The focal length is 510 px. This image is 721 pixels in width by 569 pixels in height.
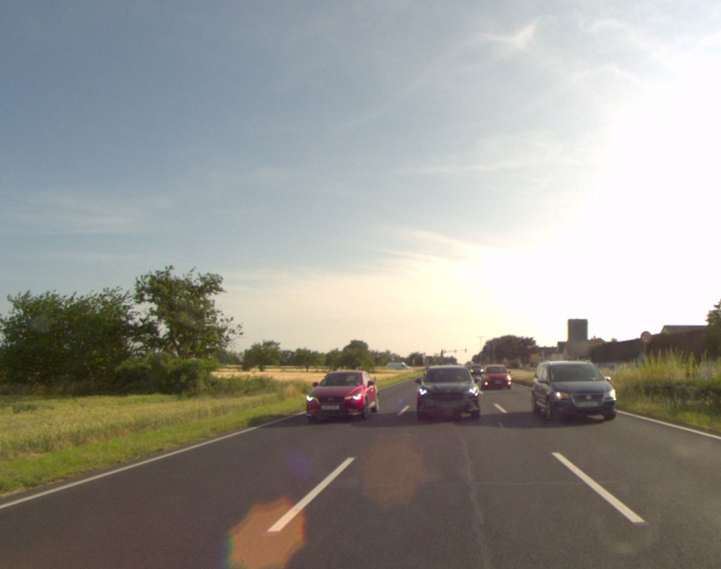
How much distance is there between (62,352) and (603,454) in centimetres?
3880

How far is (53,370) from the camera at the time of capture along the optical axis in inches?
1557

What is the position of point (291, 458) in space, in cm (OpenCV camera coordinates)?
(-126, 332, 976)

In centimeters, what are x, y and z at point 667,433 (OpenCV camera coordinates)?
(700, 333, 1037)

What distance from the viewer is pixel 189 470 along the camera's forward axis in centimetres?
921

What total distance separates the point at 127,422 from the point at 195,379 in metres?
18.9

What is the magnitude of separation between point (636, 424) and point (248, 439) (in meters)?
10.1

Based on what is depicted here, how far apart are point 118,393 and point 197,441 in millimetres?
25317

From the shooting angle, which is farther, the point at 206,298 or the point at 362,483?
the point at 206,298

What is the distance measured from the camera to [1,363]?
39885 millimetres

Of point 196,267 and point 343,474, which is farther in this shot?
point 196,267

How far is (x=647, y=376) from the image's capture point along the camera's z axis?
18969mm

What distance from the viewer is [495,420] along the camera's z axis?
14.5m

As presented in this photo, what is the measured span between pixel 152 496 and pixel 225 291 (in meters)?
32.7

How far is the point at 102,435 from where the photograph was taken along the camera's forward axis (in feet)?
50.2

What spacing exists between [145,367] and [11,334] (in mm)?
9869

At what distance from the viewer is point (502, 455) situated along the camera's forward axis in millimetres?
8799

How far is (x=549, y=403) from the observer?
1413 cm

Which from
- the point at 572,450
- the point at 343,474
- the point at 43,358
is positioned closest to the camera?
the point at 343,474

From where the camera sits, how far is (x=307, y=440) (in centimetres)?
1233

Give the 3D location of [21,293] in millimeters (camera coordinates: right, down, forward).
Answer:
(-23928, 1169, 42581)

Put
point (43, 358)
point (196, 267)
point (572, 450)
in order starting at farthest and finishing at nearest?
point (43, 358) > point (196, 267) > point (572, 450)

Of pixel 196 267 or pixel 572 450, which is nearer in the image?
pixel 572 450
